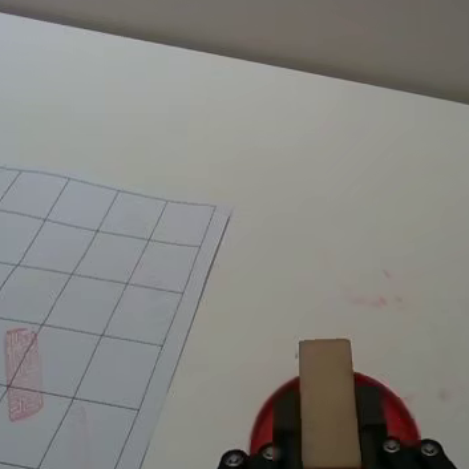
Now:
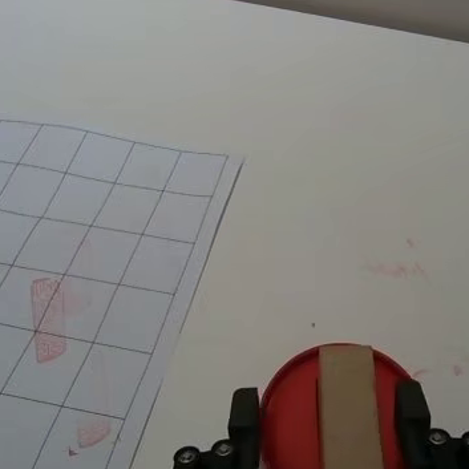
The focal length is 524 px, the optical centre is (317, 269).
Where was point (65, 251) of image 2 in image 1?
[43, 301]
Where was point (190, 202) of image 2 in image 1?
[177, 251]
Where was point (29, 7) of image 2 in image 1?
[11, 56]
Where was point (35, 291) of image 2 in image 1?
[8, 343]
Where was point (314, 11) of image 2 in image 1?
[296, 72]
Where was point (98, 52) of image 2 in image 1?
[82, 102]
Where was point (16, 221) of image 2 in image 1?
out of view
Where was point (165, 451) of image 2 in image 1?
out of view
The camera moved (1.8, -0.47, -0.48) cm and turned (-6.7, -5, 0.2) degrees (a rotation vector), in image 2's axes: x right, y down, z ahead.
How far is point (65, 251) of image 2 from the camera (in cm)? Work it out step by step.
Same point in image 1: (43, 301)
Lens distortion: small
Without the rotation = (43, 301) rotated by (6.7, 5, -0.2) degrees = (99, 240)
Disparity in x = 99 - 65 = 34 px
Pixels from centre = 99 - 317 = -218 px
Depth = (focal length · move right - pixels from centre · move ahead) / disparity = (524 · 1.8 - (-218) · (-0.48)) / 34 = (943.2 - 104.64) / 34 = 838.56 / 34 = 24.7 cm
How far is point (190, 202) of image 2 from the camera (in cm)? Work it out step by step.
Same point in image 1: (177, 251)
Lens distortion: small
Without the rotation = (177, 251) rotated by (6.7, 5, -0.2) degrees = (224, 190)
Disparity in x = 224 - 190 = 34 px
Pixels from centre = 224 - 317 = -93 px
Depth = (focal length · move right - pixels from centre · move ahead) / disparity = (524 · 1.8 - (-93) · (-0.48)) / 34 = (943.2 - 44.64) / 34 = 898.56 / 34 = 26.4 cm
